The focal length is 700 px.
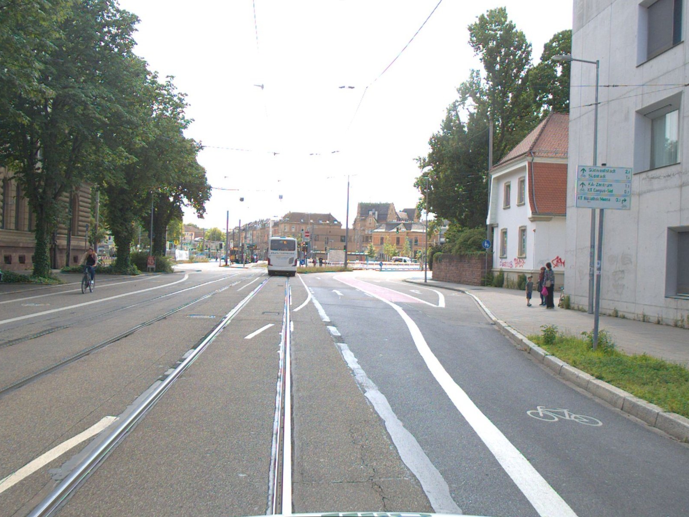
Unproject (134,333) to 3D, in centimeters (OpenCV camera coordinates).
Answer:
(-407, 138, 1343)

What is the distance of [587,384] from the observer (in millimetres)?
10172

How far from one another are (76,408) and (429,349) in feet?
25.3

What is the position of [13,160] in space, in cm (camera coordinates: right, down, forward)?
(-1689, -479, 3539)

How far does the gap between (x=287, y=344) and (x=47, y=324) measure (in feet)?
18.2

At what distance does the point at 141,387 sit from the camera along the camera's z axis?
810cm

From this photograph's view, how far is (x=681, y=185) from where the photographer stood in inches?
772

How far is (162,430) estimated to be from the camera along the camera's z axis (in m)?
6.26

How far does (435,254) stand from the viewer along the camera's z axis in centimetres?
6612

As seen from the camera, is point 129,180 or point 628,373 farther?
point 129,180

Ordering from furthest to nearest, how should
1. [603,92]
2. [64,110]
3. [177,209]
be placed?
1. [177,209]
2. [64,110]
3. [603,92]

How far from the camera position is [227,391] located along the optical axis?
26.2ft

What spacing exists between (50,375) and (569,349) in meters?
9.47

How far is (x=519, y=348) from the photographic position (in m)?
14.6

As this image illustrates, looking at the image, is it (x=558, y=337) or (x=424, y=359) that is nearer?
(x=424, y=359)

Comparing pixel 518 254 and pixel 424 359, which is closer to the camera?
pixel 424 359

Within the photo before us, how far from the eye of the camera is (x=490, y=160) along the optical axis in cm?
5332

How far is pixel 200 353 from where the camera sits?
1136 cm

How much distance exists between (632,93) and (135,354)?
60.8ft

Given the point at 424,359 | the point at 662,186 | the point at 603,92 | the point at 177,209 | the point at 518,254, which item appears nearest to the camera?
the point at 424,359

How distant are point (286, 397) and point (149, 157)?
40046mm

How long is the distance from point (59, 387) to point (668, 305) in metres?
17.6

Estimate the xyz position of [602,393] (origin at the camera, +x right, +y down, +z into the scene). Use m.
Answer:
(3.51, 1.75, 9.50)
